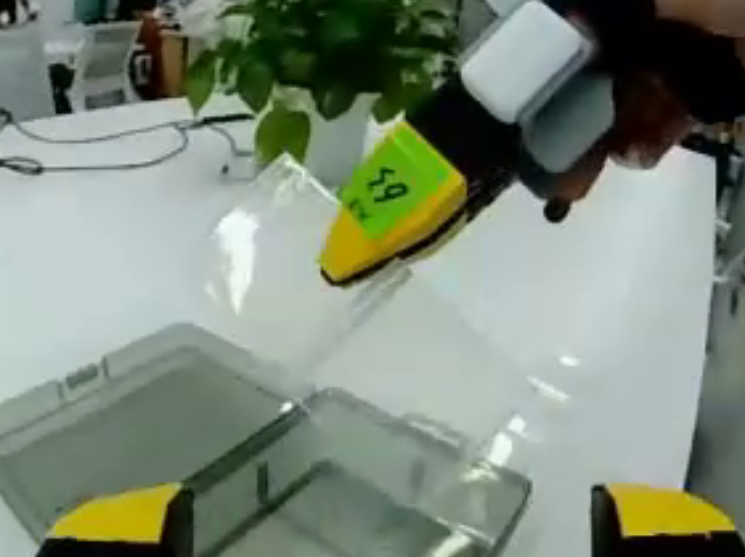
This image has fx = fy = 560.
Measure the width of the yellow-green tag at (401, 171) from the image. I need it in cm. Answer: 1.9 centimeters
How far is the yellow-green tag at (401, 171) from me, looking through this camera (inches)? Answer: 5.9 inches
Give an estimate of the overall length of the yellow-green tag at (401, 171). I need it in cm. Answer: 2.8 centimeters
